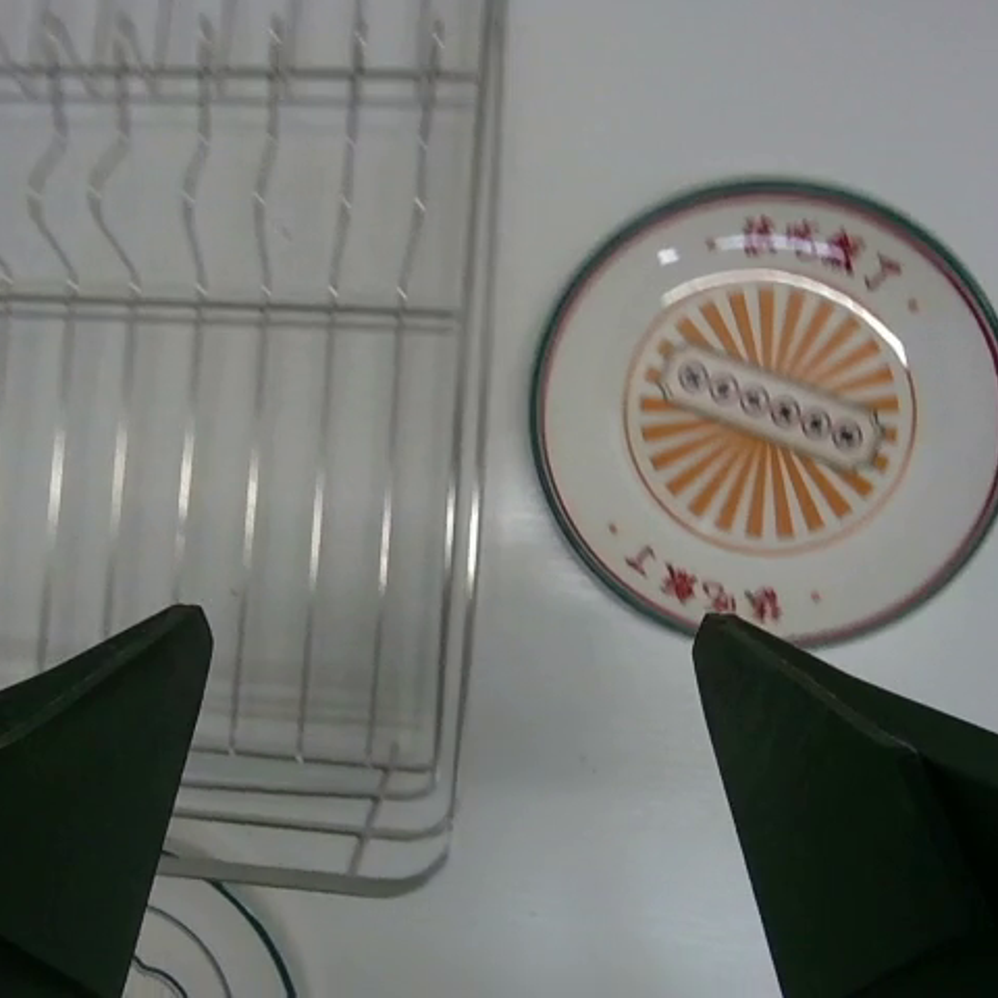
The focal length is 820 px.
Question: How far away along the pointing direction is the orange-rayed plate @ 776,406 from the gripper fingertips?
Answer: ~18.6 centimeters

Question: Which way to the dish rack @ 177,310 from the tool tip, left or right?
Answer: left

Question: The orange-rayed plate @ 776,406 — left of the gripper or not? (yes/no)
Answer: no

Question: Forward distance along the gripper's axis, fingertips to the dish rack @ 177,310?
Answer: ~24.1 centimeters

